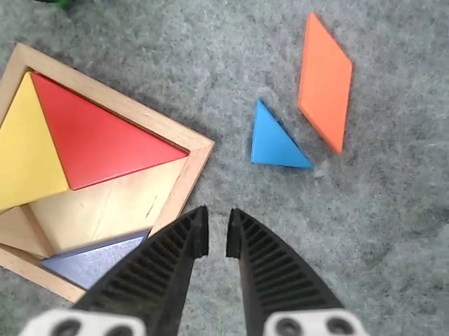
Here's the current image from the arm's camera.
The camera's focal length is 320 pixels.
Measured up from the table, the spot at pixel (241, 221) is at six centimetres.
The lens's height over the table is eighteen centimetres.
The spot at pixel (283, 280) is nine centimetres above the table.
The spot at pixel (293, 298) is ten centimetres above the table.
